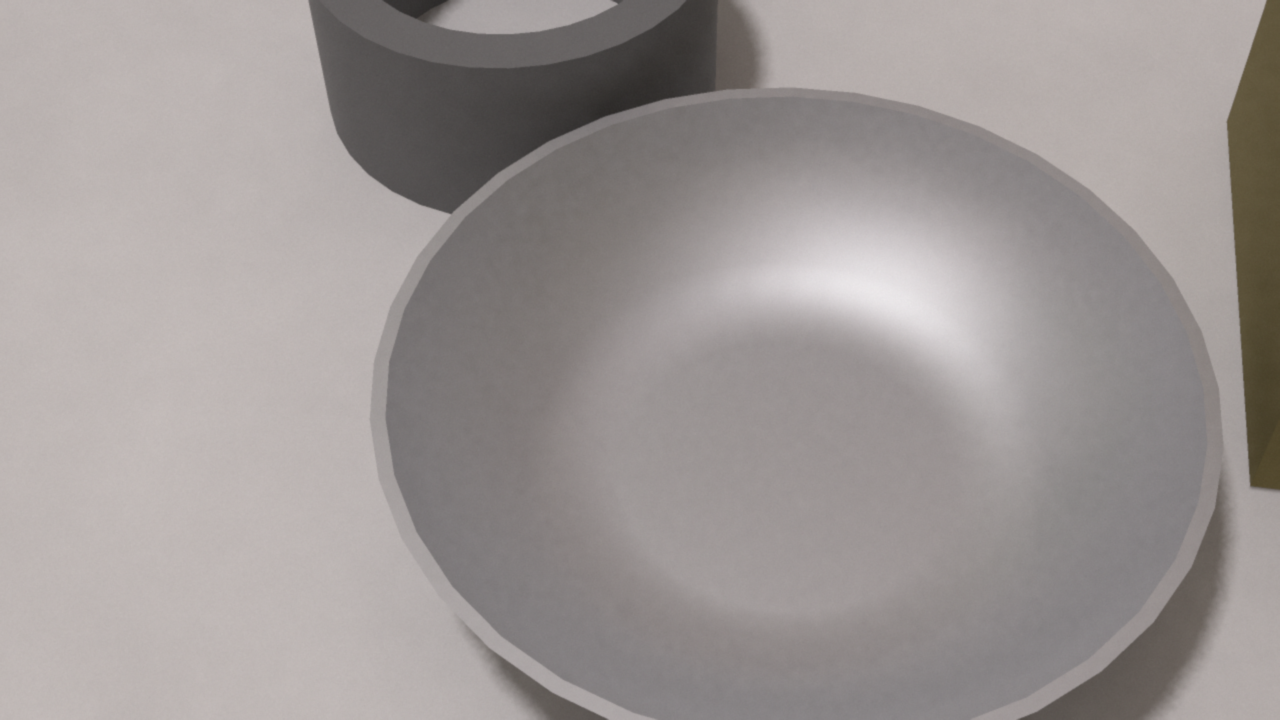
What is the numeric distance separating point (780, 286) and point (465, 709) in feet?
0.397

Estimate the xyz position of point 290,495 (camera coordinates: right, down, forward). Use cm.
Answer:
(-7.3, 2.8, 37.7)

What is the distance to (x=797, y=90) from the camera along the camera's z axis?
40.1 centimetres

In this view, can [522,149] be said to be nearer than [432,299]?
No

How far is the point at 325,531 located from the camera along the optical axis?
1.218ft

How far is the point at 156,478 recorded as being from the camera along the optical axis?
0.380 metres

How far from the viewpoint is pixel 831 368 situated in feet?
1.285

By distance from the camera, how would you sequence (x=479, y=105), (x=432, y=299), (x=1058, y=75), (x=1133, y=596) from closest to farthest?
(x=1133, y=596) < (x=432, y=299) < (x=479, y=105) < (x=1058, y=75)

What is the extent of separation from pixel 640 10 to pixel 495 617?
0.484 ft

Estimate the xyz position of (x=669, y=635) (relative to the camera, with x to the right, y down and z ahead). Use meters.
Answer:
(0.006, 0.053, 0.349)

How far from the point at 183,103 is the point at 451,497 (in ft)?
0.519

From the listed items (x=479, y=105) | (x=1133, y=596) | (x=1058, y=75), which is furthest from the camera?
(x=1058, y=75)

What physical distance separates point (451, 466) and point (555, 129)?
8.9 centimetres

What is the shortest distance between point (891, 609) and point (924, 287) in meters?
0.080

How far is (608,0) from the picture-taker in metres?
0.476

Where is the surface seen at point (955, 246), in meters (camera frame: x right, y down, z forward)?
(0.070, -0.025, 0.396)

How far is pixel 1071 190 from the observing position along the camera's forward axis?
0.380 m

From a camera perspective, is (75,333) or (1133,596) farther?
(75,333)

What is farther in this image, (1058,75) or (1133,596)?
(1058,75)

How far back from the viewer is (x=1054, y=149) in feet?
1.440

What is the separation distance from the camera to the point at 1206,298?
0.408 metres

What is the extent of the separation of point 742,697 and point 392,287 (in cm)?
13.6

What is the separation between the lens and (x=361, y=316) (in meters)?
0.408
